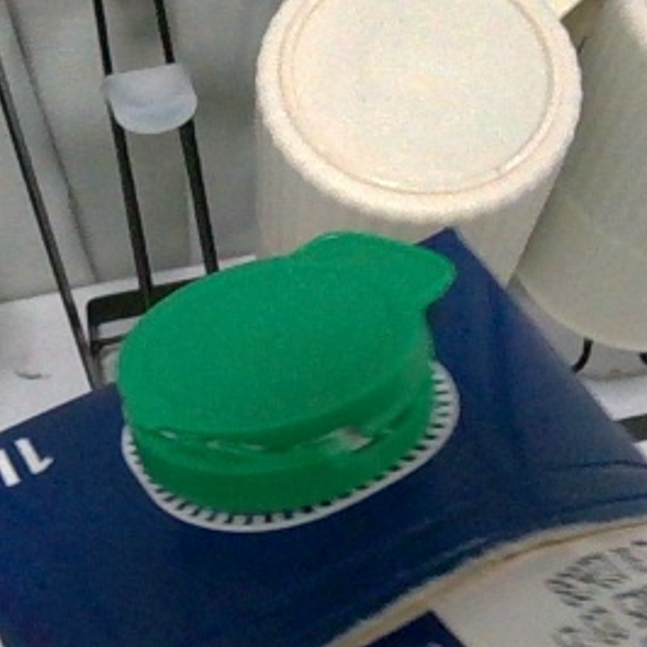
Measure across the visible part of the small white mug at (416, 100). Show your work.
Actual size ≈ 7.2 cm
Endpoints: (255, 82), (574, 118)
Size in pixels = √((574 − 255)² + (118 − 82)²) = 321 px
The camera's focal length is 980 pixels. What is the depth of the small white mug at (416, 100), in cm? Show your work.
Depth = focal length × actual size / size in pixels = 980 × 7.2 / 321 = 22.0 cm
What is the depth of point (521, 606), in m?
0.073
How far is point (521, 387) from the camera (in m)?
0.087
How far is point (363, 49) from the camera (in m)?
0.219
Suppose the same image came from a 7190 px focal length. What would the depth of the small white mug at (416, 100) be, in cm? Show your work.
Depth = focal length × actual size / size in pixels = 7190 × 7.2 / 321 = 161.3 cm
